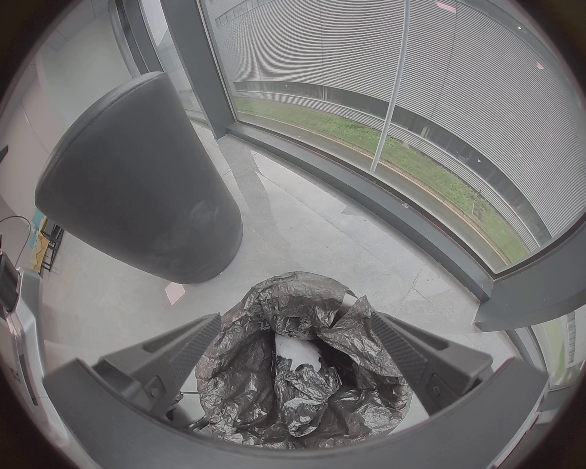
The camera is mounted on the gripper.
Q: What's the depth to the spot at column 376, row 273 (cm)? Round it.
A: 39
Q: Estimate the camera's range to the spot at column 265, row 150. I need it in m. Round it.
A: 0.67
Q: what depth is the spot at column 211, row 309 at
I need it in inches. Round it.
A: 15
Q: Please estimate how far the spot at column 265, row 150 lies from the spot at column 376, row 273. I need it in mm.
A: 664
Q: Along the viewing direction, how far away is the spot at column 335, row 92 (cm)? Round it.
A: 35
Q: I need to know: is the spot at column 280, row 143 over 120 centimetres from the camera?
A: No
